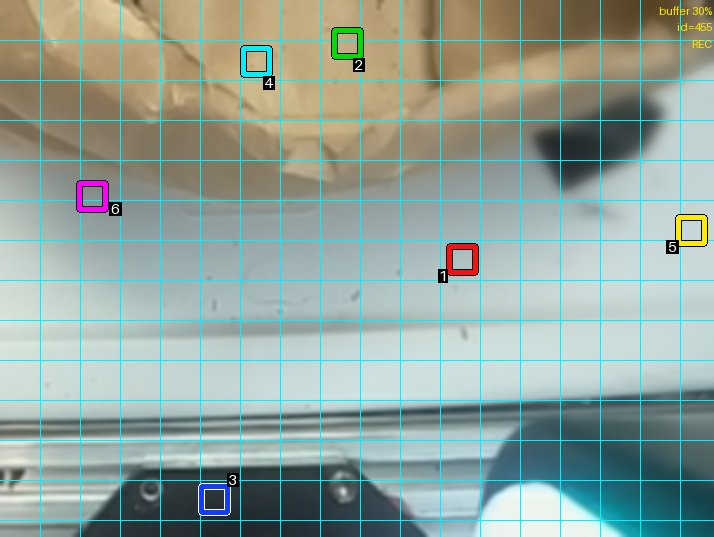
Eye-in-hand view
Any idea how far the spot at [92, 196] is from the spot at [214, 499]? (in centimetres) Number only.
10.7
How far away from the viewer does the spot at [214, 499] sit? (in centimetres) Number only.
27.8
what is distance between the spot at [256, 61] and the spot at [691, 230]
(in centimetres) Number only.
16.1
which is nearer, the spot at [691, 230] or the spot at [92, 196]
spot at [92, 196]
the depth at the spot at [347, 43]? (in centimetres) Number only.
30.1
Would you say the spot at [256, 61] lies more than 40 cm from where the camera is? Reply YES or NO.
NO
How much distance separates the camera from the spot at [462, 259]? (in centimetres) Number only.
31.0
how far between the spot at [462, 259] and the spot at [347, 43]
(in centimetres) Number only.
8.4
